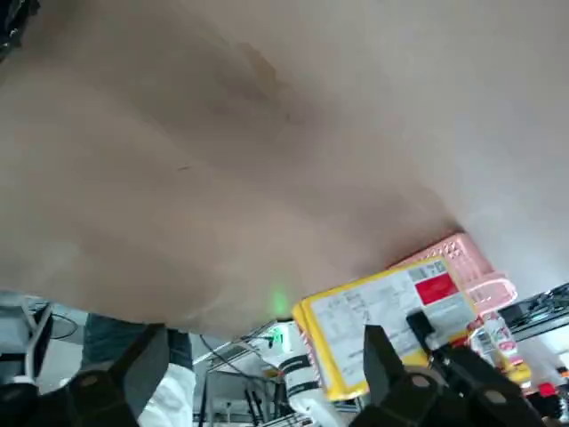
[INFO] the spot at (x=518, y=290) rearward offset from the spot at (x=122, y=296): 17 inches
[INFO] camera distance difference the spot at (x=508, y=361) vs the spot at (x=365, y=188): 17 inches
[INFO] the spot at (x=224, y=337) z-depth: 43 inches
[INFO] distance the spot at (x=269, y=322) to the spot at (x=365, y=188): 23 inches
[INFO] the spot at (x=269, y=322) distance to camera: 42 inches
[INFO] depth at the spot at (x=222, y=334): 42 inches
